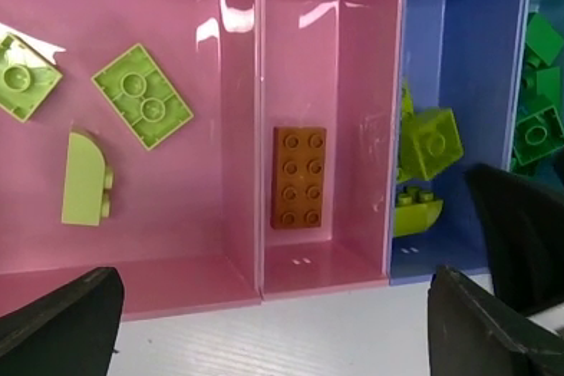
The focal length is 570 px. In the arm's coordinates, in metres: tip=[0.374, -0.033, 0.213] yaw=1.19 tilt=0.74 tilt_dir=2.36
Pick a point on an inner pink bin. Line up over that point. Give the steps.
Inner pink bin: pixel (181, 240)
Spot straight below the gripper: (154, 180)
Offset right in the picture: about 0.015 m
Offset up in the picture: about -0.038 m
Picture right, in the arm's axes = (cos(yaw), sin(yaw)) = (cos(1.19), sin(1.19)) = (0.372, 0.928)
Picture up, in the arm's axes = (-sin(yaw), cos(yaw)) = (-0.928, 0.372)
Move = offset right * picture right + offset up * picture up = 0.015 * (0.372, 0.928) + (-0.038) * (-0.928, 0.372) = (0.041, 0.000) m
New position = tip + move = (0.374, -0.033) + (0.041, 0.000) = (0.415, -0.033) m
Length of the move = sqrt(0.041^2 + 0.000^2) = 0.041 m
Lined up before the move (within 0.02 m)? 0.041 >= 0.02, so no
